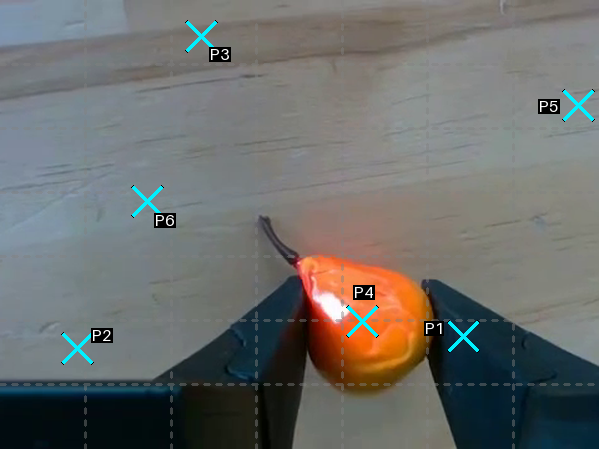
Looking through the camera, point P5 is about 107 millimeters away.
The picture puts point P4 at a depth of 88 millimeters.
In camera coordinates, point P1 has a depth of 73 millimeters.
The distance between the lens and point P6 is 103 millimeters.
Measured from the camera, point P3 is 95 millimeters away.
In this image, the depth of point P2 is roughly 110 millimeters.
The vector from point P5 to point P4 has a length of 86 millimeters.
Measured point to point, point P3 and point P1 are 87 millimeters apart.
